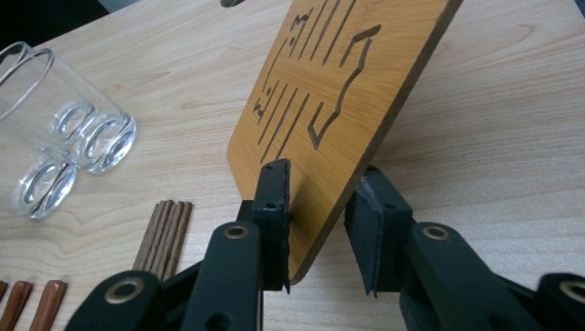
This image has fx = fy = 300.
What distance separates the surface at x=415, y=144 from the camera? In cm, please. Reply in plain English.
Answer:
In camera coordinates, the surface at x=415, y=144 has a depth of 16.2 cm.
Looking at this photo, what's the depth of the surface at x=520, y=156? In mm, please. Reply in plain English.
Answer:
The range from the camera to the surface at x=520, y=156 is 139 mm.
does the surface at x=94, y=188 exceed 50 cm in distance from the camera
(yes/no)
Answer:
No
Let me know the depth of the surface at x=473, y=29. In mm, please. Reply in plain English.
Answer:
Along the camera's viewing axis, the surface at x=473, y=29 is 183 mm out.
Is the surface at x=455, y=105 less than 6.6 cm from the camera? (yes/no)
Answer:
No
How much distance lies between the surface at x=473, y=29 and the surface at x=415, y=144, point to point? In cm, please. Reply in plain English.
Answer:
The 3D distance between the surface at x=473, y=29 and the surface at x=415, y=144 comes to 8.7 cm.
